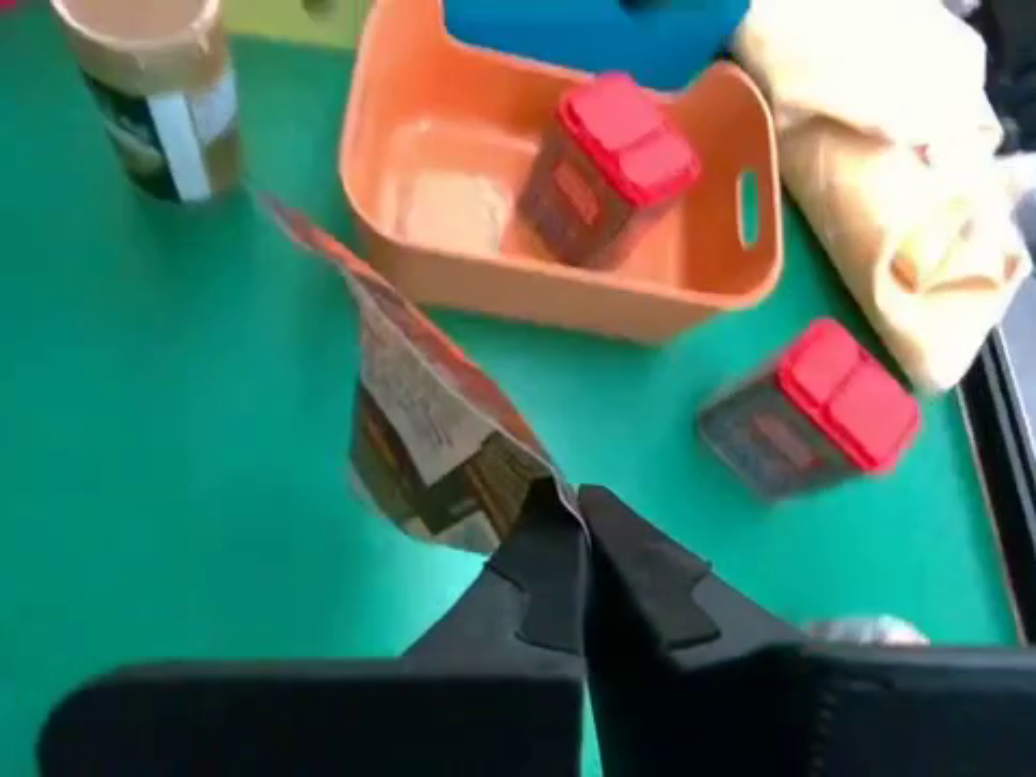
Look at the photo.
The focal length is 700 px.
<question>If you measured the red-lidded paprika tin at (x=812, y=424) with a tape, what would you get along its longest side? [mm] Just the number.</question>
<answer>91</answer>
<question>Give me the width of the red-lidded paprika tin at (x=812, y=424), please. [mm] Just the number.</question>
<answer>62</answer>
<question>Which of the two, the salmon plastic tray at (x=452, y=100) or the red-lidded paprika tin at (x=812, y=424), is further from the camera?</question>
<answer>salmon plastic tray</answer>
